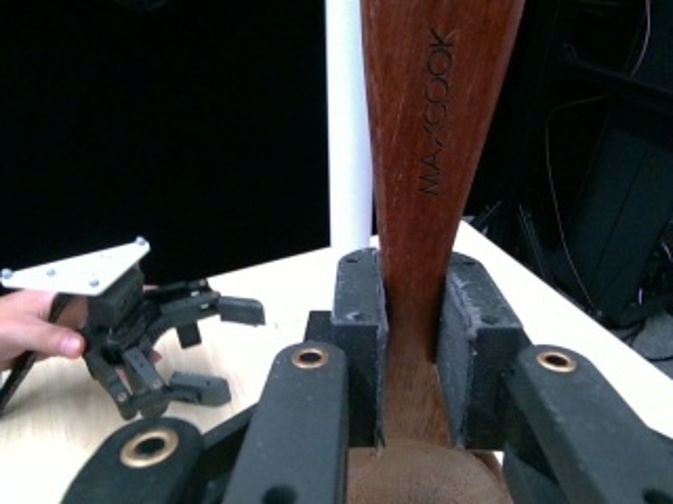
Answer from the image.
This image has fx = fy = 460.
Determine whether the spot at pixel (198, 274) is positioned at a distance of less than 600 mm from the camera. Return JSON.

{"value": false}

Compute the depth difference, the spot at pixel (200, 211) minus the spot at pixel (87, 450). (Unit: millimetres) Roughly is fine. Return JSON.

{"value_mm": 665}

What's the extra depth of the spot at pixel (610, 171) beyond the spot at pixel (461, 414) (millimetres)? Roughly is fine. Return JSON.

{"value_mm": 1112}

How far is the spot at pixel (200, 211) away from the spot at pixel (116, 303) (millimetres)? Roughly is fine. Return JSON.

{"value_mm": 755}

